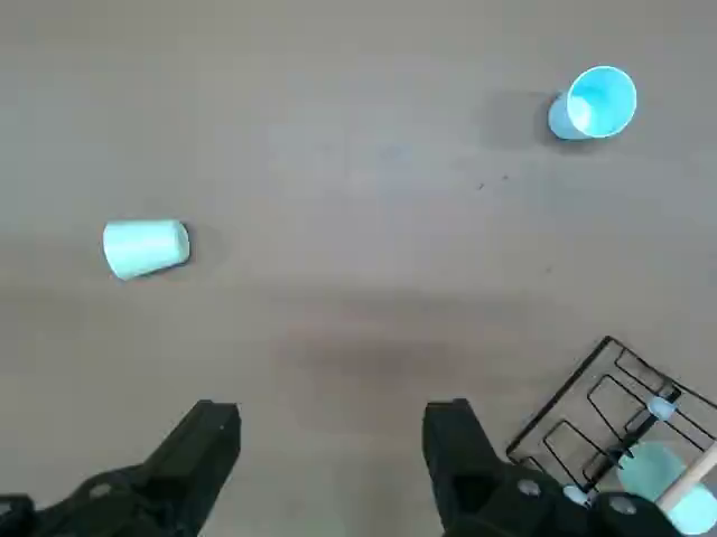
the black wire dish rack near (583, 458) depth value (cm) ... 62.2
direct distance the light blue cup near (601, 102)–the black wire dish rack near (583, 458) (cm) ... 48.8
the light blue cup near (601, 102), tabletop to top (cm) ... 7.9
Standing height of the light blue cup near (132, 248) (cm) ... 7.2
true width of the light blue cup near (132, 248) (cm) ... 6.8
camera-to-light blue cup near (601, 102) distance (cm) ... 52.4
